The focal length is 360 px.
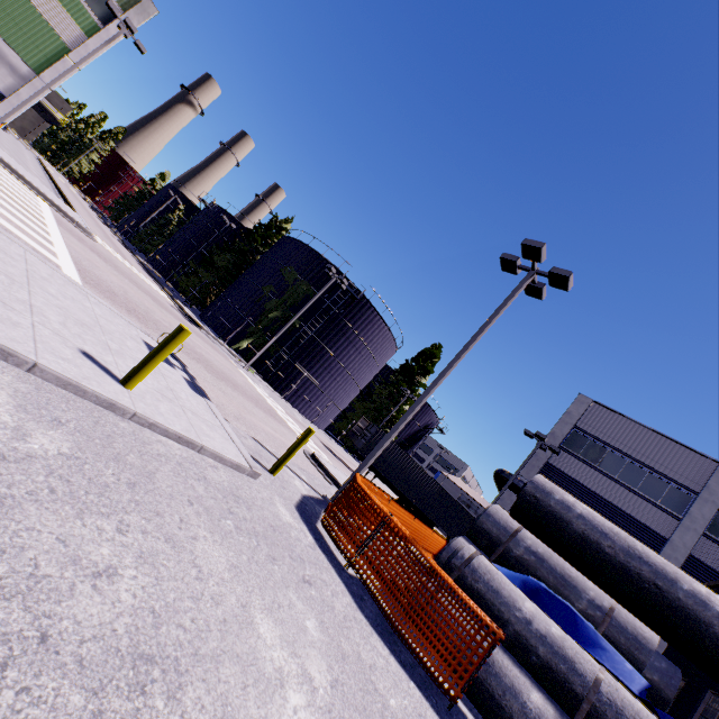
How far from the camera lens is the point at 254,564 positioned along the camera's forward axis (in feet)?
13.8

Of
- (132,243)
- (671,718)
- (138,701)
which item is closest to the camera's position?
(138,701)

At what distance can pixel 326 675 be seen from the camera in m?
3.52

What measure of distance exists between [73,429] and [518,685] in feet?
24.2

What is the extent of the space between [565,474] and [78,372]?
26.9 m

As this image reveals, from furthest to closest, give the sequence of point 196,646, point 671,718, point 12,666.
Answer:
1. point 671,718
2. point 196,646
3. point 12,666

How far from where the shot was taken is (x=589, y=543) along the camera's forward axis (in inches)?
244

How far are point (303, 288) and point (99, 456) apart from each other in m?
30.8

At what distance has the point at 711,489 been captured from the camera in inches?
803

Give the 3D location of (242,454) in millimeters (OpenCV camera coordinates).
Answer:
(-2277, 1841, 6973)

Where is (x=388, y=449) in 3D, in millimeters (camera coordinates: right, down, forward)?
(2153, 6796, 27016)

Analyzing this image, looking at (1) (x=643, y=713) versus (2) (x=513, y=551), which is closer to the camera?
(1) (x=643, y=713)

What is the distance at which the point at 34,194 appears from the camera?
56.3 ft

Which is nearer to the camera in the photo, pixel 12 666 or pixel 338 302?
pixel 12 666

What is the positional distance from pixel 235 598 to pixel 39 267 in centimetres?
722

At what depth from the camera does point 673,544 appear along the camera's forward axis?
19.8 meters

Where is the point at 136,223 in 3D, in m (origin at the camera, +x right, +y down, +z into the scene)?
(-38.11, -23.33, 61.44)

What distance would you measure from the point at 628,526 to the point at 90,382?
1067 inches

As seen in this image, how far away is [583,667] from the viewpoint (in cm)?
596

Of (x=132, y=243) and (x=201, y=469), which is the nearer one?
(x=201, y=469)

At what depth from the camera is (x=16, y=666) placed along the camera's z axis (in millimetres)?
1711

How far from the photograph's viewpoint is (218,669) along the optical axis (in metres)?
2.60

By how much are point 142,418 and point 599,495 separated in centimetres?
2628
